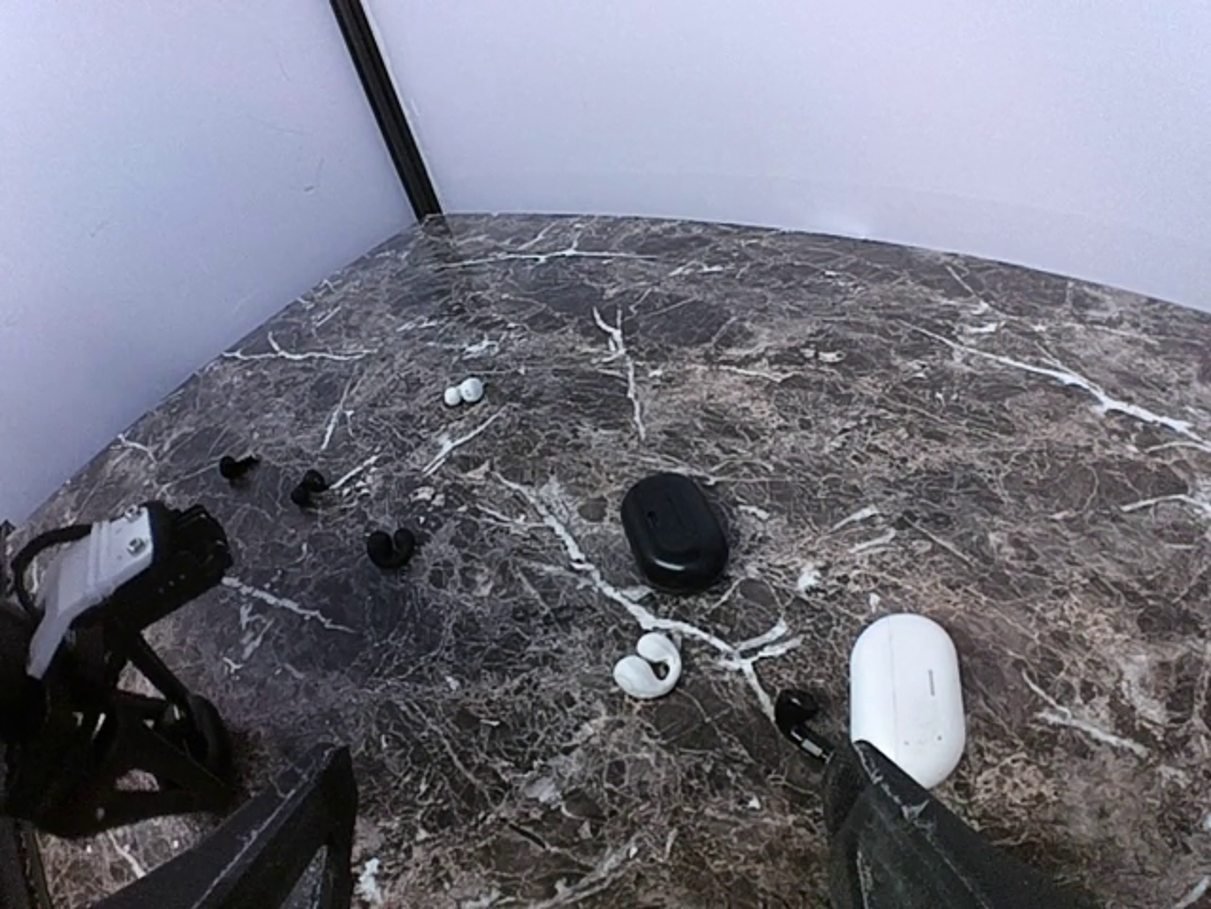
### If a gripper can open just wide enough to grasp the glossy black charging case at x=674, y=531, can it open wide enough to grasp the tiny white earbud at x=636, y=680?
yes

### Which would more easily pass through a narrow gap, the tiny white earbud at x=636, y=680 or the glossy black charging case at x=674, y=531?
the tiny white earbud

